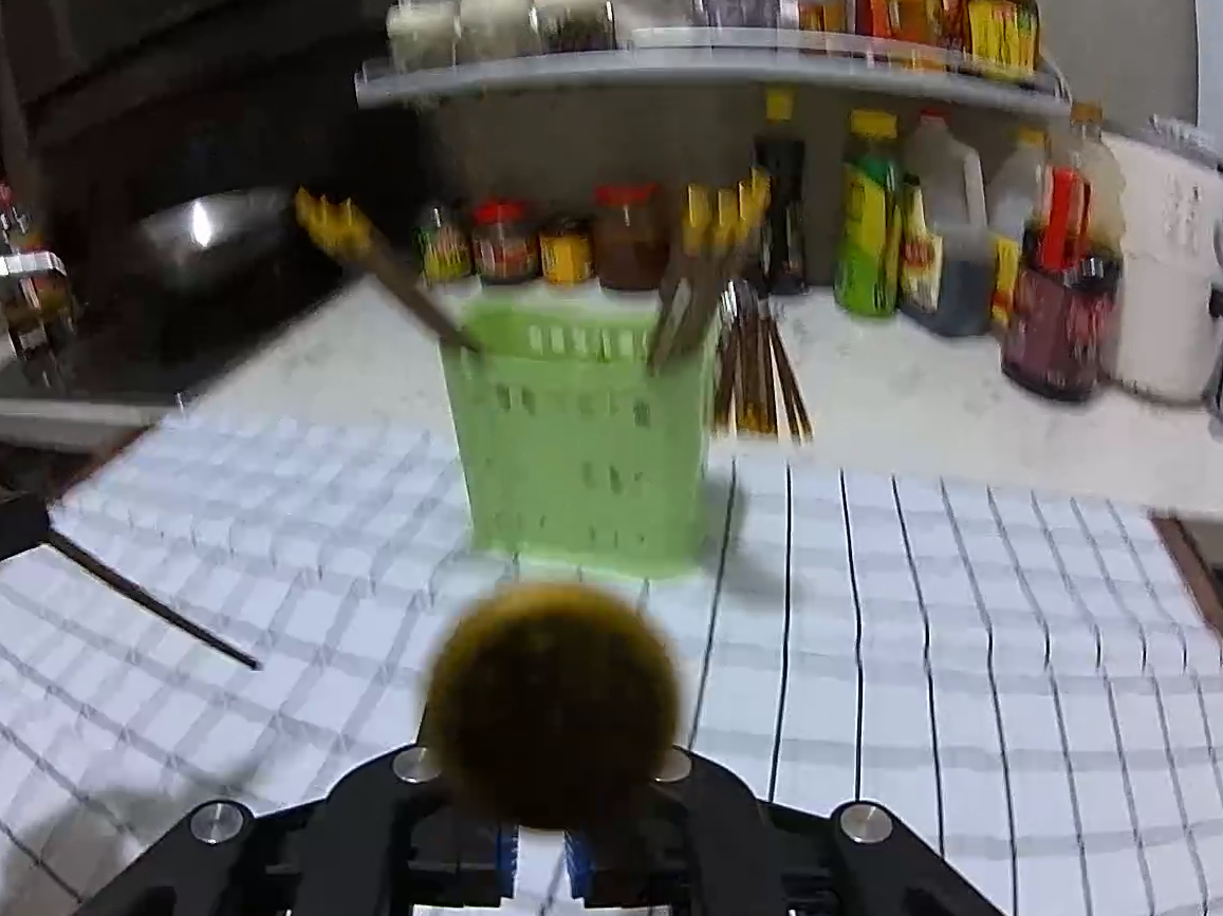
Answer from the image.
Operator: Quick check: width of the green slotted basket? (Unit: cm)
Robot: 13.5cm.
Operator: What's the distance to the white checked cloth from the camera position? (Unit: cm)
Robot: 27.2cm.
